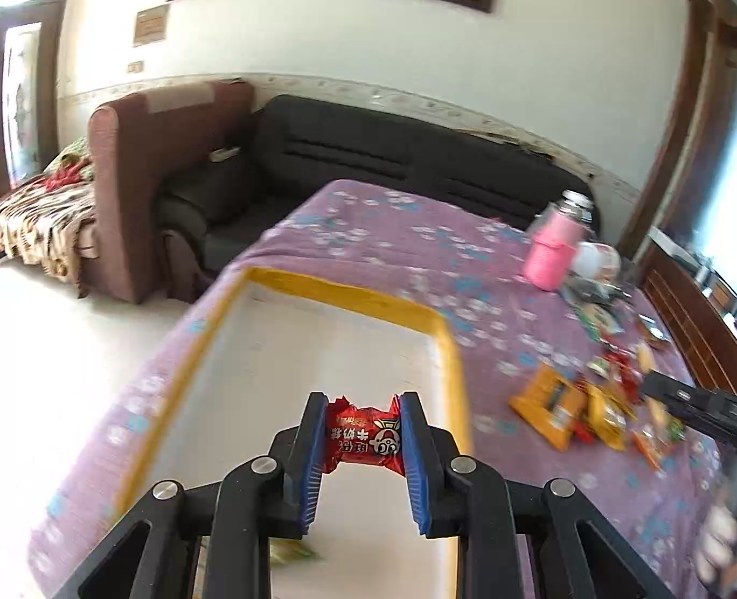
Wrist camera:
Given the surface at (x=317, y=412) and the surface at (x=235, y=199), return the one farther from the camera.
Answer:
the surface at (x=235, y=199)
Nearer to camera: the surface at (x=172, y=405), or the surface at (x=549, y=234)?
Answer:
the surface at (x=172, y=405)
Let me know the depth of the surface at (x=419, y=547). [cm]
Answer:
approximately 19.5 cm
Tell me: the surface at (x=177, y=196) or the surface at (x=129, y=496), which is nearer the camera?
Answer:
the surface at (x=129, y=496)
